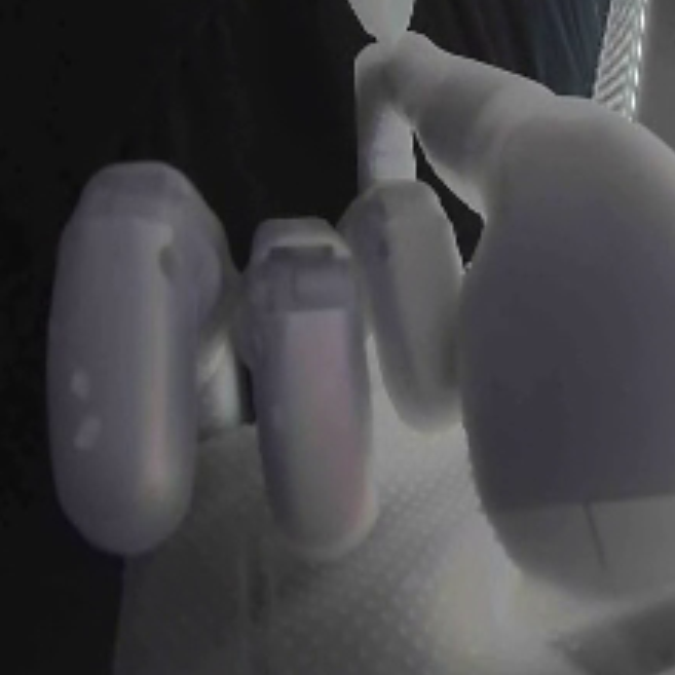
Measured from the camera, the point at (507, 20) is 1.0 metres away.
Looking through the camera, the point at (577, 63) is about 1.5 metres away.
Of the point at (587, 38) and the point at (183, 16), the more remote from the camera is the point at (587, 38).
